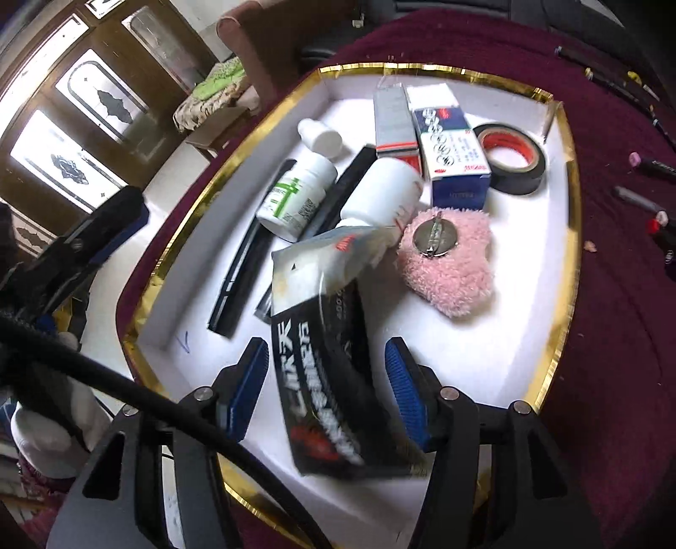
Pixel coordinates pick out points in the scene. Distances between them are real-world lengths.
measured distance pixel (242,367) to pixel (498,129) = 212 mm.
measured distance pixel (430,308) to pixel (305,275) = 67 mm.
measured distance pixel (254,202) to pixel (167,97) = 2950 mm.
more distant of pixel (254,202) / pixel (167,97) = Pixel (167,97).
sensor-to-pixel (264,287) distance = 171 mm.
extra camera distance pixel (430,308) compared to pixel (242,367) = 38 mm.
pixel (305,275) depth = 110 mm.
